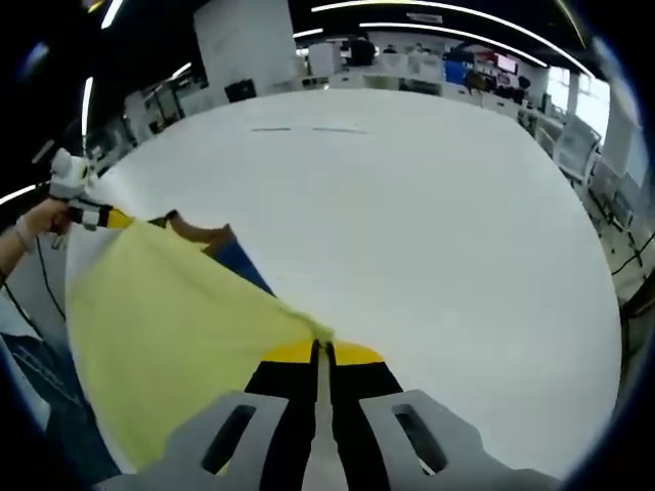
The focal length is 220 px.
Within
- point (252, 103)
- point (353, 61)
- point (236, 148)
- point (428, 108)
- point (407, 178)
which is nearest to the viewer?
point (407, 178)

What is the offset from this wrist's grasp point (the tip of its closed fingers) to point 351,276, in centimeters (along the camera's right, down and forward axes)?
(0.8, -3.4, 1.9)

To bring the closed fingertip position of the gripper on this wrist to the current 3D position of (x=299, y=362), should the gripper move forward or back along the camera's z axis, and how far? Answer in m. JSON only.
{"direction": "back", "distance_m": 0.042}

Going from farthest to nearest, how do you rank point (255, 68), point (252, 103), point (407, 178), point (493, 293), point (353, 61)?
point (353, 61), point (255, 68), point (252, 103), point (407, 178), point (493, 293)

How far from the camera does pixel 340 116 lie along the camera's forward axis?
0.429 m

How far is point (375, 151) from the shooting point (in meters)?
0.275

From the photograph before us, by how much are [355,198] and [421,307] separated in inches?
4.79

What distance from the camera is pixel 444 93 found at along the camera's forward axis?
1392mm

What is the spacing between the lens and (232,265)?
0.541 feet

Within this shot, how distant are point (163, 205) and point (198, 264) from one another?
0.649 feet

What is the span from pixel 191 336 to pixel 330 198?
17.3cm

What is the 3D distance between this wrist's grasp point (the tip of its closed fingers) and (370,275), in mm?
44

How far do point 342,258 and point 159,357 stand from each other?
16.7 cm

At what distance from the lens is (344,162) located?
0.862ft

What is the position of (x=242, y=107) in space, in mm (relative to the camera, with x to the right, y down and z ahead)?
(-380, -642, 808)

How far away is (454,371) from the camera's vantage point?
91 millimetres

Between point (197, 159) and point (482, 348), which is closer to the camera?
point (482, 348)

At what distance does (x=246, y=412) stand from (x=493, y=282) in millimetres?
168

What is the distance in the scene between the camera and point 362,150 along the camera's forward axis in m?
0.281

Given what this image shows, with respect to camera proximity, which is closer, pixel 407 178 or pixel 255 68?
pixel 407 178

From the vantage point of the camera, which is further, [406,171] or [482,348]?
[406,171]

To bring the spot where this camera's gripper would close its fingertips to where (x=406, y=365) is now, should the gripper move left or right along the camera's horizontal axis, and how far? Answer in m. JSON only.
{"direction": "right", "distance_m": 0.034}

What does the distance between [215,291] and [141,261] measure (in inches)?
5.33

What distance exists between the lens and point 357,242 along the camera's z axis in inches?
6.57

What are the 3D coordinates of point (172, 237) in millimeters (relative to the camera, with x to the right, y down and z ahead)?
(-168, -9, 199)

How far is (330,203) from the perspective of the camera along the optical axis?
0.676 feet

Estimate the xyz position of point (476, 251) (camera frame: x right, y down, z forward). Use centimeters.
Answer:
(12.3, 0.4, 14.4)
